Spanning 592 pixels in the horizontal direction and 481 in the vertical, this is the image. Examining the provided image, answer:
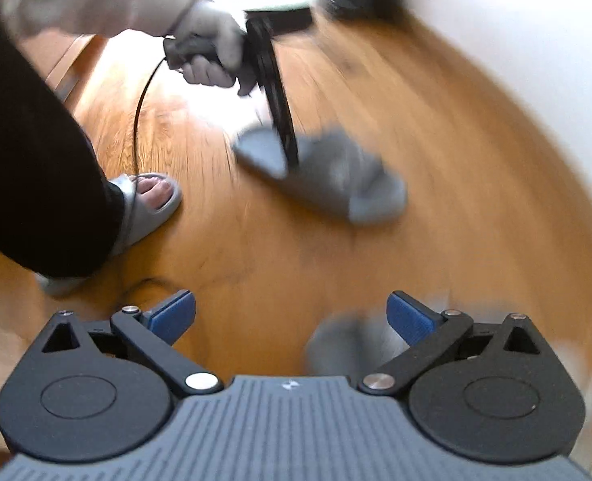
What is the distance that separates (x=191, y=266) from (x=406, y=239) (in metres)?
0.274

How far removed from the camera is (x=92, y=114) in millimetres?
547

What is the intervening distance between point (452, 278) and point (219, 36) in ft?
1.349

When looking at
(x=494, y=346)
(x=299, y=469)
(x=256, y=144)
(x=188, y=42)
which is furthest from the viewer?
(x=256, y=144)

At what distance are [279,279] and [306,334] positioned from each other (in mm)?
70

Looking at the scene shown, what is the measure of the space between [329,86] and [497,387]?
25.06 inches

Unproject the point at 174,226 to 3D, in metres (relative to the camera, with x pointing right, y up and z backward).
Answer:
(-0.162, 0.018, -0.376)

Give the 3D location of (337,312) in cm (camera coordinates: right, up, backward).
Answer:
(4.5, -7.9, -31.7)

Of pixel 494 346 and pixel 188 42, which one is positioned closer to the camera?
pixel 494 346

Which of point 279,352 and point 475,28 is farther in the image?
point 475,28

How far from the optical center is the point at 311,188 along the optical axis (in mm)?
371

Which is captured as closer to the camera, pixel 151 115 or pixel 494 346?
pixel 494 346

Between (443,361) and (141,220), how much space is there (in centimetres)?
37.1

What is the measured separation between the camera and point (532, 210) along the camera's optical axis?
40.5 centimetres

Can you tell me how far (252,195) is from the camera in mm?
400

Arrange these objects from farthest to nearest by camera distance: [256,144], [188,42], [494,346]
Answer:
[256,144], [188,42], [494,346]

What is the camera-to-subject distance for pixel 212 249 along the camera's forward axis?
14.06 inches

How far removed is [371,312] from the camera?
1.036 ft

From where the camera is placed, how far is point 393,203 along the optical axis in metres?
0.384

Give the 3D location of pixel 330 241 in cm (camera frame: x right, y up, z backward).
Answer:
(4.3, -0.2, -36.5)

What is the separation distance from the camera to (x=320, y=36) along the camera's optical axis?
29.26 inches

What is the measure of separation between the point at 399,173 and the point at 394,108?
194 mm

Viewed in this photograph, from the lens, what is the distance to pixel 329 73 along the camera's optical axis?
1.987ft
